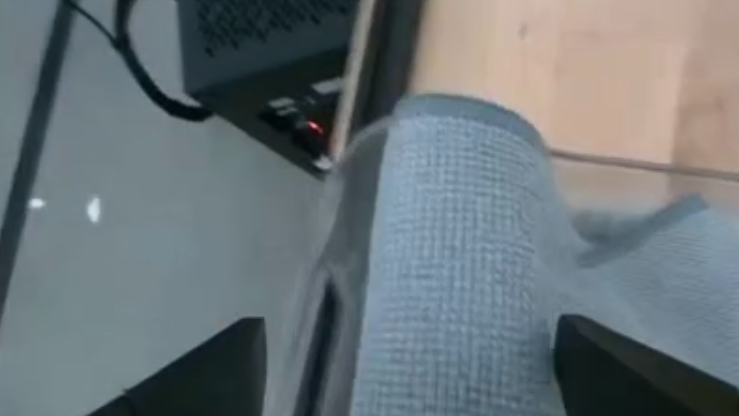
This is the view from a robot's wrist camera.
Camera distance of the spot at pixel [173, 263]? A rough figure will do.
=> roughly 133 cm
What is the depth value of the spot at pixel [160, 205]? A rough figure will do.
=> roughly 137 cm
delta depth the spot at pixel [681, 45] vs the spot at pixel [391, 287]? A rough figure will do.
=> roughly 14 cm
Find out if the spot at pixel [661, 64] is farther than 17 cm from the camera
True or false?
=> true
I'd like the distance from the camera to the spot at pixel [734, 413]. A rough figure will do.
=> roughly 7 cm
